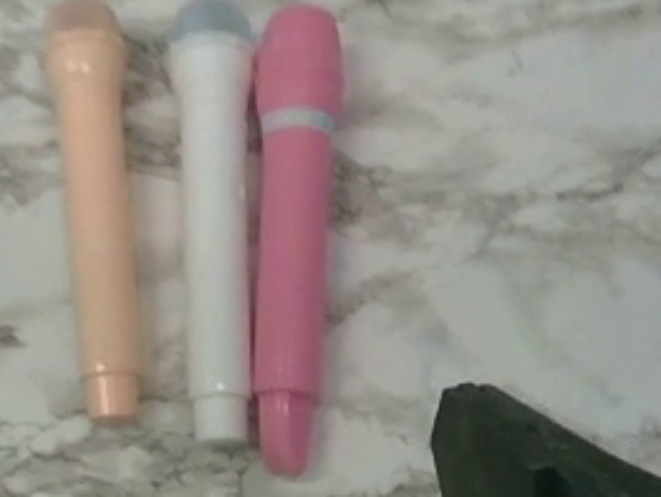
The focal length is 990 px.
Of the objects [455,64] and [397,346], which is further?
[455,64]

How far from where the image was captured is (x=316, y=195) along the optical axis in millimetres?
484

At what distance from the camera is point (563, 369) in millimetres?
470

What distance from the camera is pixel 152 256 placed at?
513mm

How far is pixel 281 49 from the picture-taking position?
50.6 centimetres

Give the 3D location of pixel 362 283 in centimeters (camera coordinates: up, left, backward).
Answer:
(-1.8, -1.4, -49.6)

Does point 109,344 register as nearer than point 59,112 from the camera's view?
Yes

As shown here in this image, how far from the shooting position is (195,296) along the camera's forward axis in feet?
1.56

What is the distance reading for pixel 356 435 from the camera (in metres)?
0.47

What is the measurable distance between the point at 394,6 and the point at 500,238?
5.80 inches

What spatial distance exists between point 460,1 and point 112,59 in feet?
0.62

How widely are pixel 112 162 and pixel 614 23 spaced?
26.8 cm

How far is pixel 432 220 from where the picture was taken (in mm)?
504

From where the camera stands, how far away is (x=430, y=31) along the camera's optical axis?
0.55 metres

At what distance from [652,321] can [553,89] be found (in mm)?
129

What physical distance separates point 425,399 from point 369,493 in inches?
2.00

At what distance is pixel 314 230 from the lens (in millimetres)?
478

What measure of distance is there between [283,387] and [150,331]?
0.287ft

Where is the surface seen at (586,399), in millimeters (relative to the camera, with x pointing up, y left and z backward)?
(-69, -114, -464)

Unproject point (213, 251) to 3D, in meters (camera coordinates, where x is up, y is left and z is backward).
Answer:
(-0.001, 0.057, -0.477)

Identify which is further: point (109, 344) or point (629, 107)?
point (629, 107)
